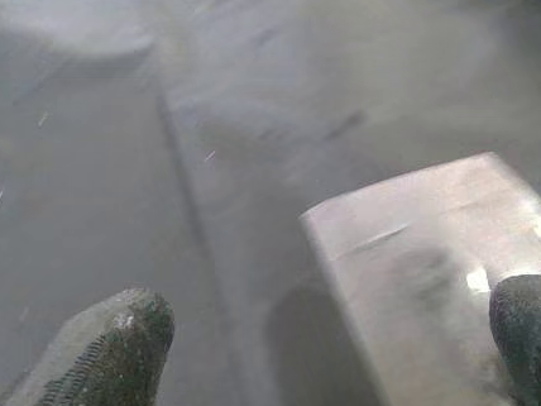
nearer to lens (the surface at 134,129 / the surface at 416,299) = surface at 416,299
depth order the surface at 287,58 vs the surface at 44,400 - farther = surface at 287,58
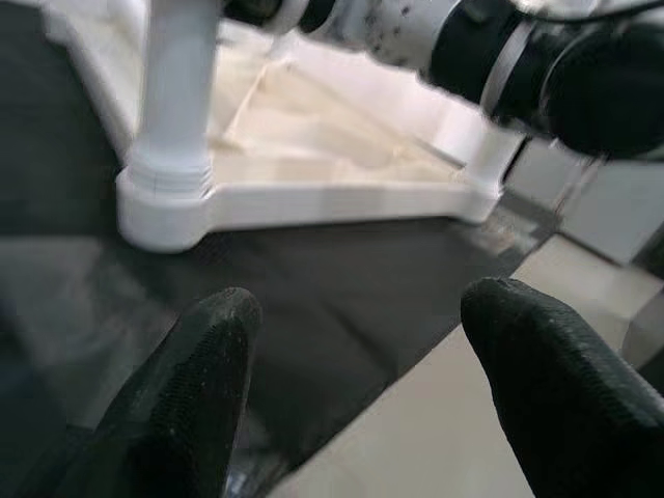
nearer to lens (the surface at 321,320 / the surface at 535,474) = surface at 535,474
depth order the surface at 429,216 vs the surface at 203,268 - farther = surface at 429,216
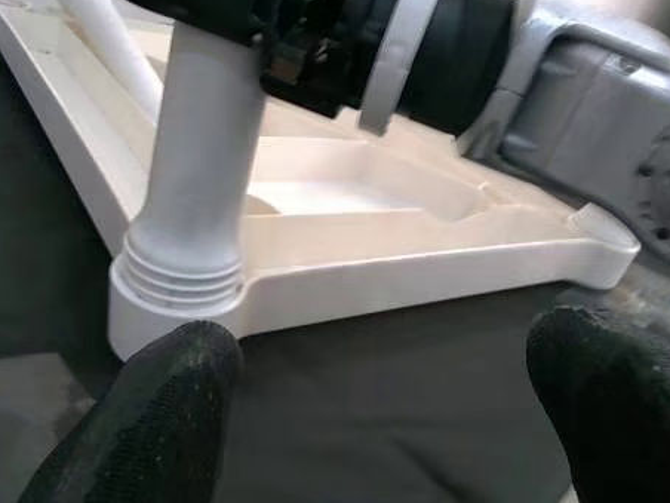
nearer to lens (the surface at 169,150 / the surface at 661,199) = surface at 661,199
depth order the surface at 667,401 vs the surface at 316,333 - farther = surface at 316,333
